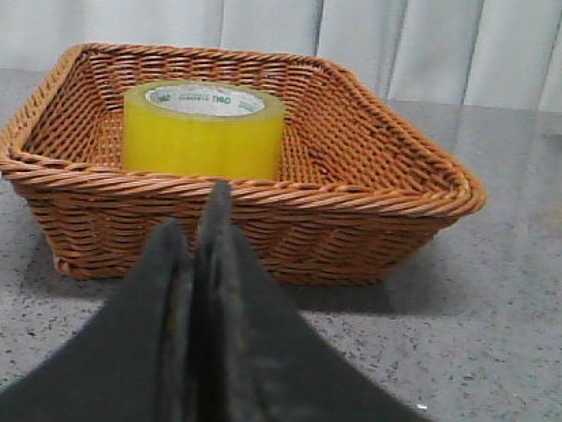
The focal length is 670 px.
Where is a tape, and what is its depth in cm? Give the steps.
Location: (202, 127)
Endpoints: (123, 123), (283, 135)
Size in pixels = sqrt((283 - 123)^2 + (135 - 123)^2) = 160 px
Real size ≈ 10.5 cm
Depth = focal length * real size / size in pixels = 670 * 10.5 / 160 = 44.0 cm
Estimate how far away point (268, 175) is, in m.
0.44
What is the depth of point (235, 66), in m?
0.62
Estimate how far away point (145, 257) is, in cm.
10.5
